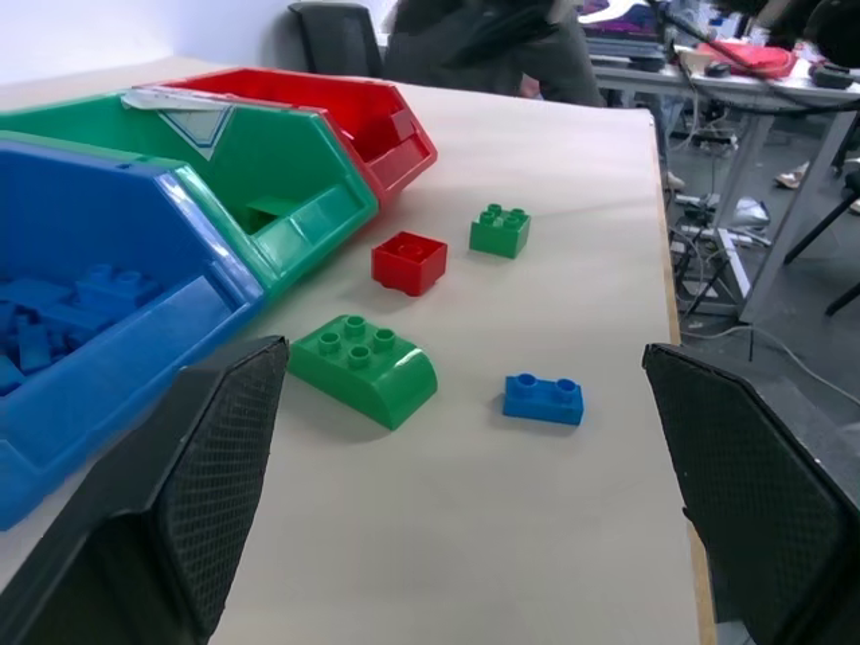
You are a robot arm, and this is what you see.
**Question:** Pulling a string tight with the green brick at pixel [351, 359] as the anchor and the small blue block at pixel [539, 399] as the far end, which way does it stretch in the image, right or left?
(A) right
(B) left
**Answer:** (A)

**Question:** Turn the picture a quarter turn clockwise: would the green brick at pixel [351, 359] be above or below the small blue block at pixel [539, 399]?
(A) below
(B) above
**Answer:** (B)

